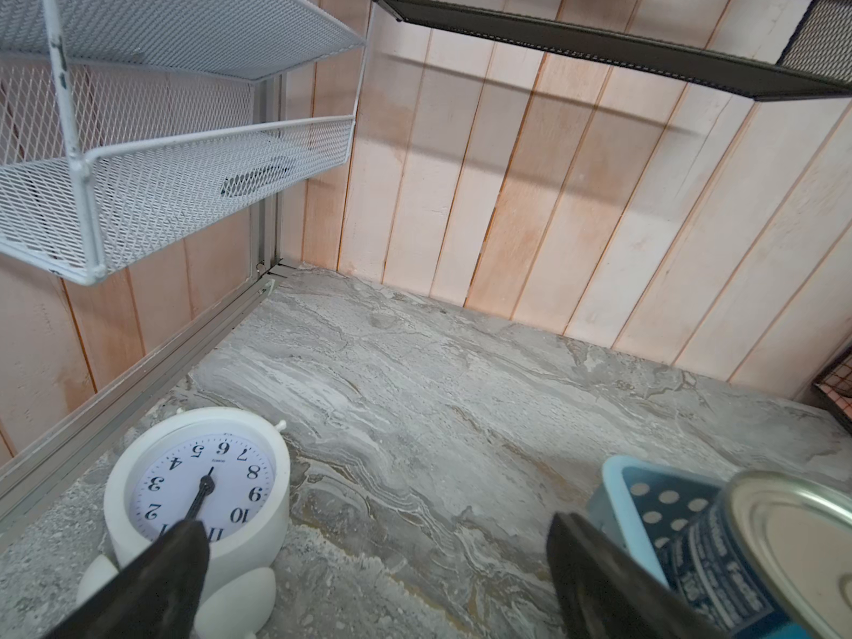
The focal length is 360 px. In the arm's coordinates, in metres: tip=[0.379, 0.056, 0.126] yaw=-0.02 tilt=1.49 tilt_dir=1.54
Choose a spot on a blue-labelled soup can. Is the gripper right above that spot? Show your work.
Blue-labelled soup can: at (784, 561)
Where the gripper would land: below the picture
Error right in the picture ≈ 0.142 m
Error up in the picture ≈ 0.009 m
Picture right, in the arm's axes = (cos(yaw), sin(yaw)) = (cos(-0.02), sin(-0.02)) = (1.000, -0.020)
Picture up, in the arm's axes = (-sin(yaw), cos(yaw)) = (0.020, 1.000)
Move = error right · picture right + error up · picture up = 0.142 · (1.000, -0.020) + 0.009 · (0.020, 1.000) = (0.142, 0.006) m
Target = tip + move = (0.379, 0.056) + (0.142, 0.006) = (0.521, 0.062) m
Length of the move = √(0.142² + 0.006²) = 0.142 m
Lined up (within 0.02 m)? 0.142 ≥ 0.02, so no
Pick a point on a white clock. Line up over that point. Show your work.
White clock: at (223, 444)
Where the gripper would land: below the picture
Error right in the picture ≈ -0.077 m
Error up in the picture ≈ 0.089 m
Picture right, in the arm's axes = (cos(yaw), sin(yaw)) = (cos(-0.02), sin(-0.02)) = (1.000, -0.020)
Picture up, in the arm's axes = (-sin(yaw), cos(yaw)) = (0.020, 1.000)
Move = error right · picture right + error up · picture up = -0.077 · (1.000, -0.020) + 0.089 · (0.020, 1.000) = (-0.075, 0.091) m
Target = tip + move = (0.379, 0.056) + (-0.075, 0.091) = (0.304, 0.147) m
Length of the move = √((-0.075)² + 0.091²) = 0.118 m
Lined up before the move (within 0.02 m)? 0.118 ≥ 0.02, so no
